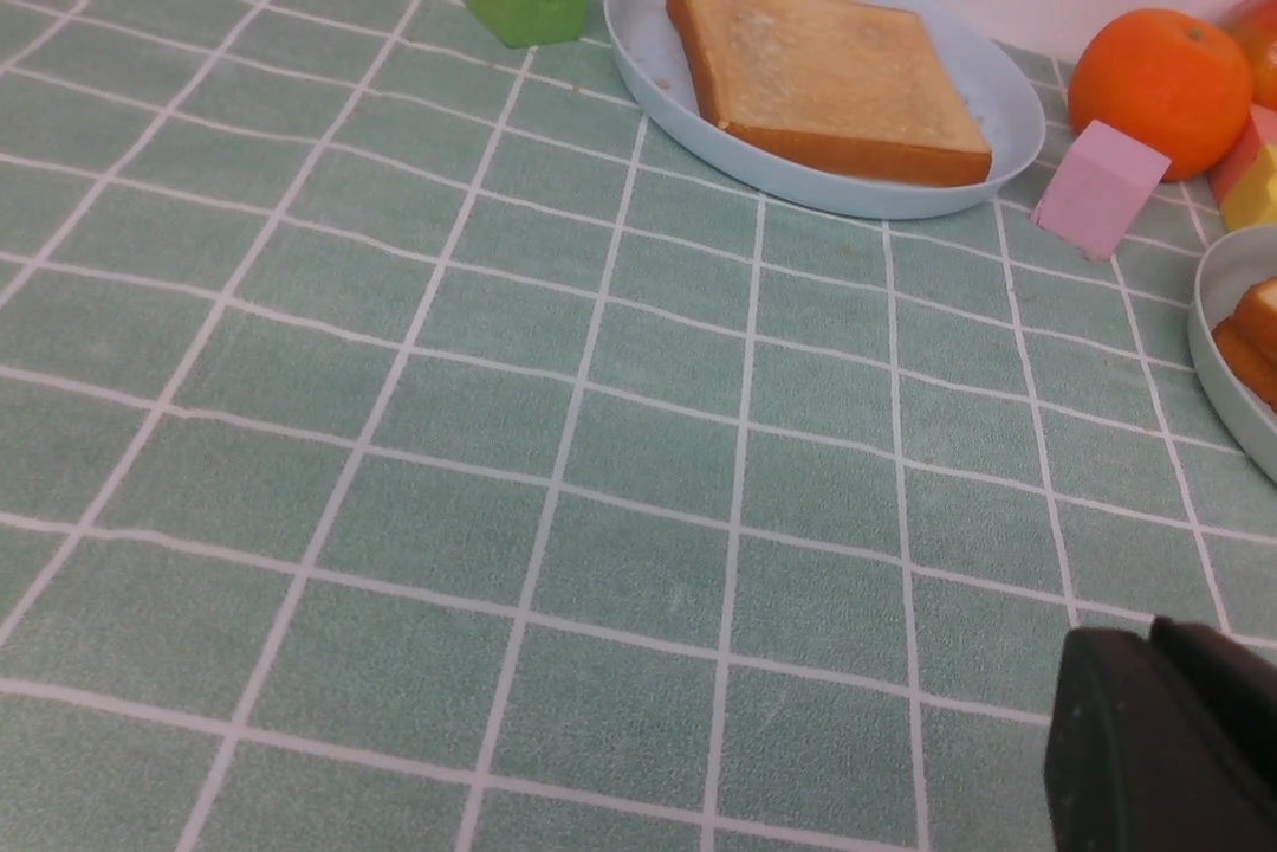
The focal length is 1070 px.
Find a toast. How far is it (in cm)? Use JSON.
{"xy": [821, 81], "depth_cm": 40.7}
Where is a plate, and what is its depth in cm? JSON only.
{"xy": [993, 86], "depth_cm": 47.5}
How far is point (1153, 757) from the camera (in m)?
0.092
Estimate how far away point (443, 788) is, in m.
0.214
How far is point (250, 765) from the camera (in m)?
0.207
